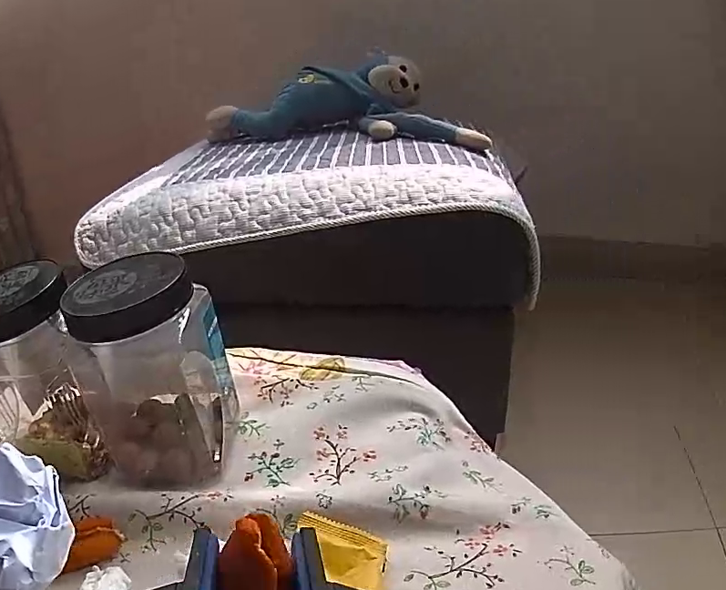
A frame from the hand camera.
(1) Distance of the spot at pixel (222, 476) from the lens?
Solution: 0.400 m
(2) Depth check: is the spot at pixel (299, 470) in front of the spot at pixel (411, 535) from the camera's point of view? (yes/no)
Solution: no
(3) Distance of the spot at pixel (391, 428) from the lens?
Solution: 0.437 m
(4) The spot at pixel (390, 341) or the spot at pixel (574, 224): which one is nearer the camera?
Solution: the spot at pixel (390, 341)
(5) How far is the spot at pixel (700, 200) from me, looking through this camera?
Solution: 1.174 m
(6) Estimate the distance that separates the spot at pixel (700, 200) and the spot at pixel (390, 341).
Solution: 0.982 m
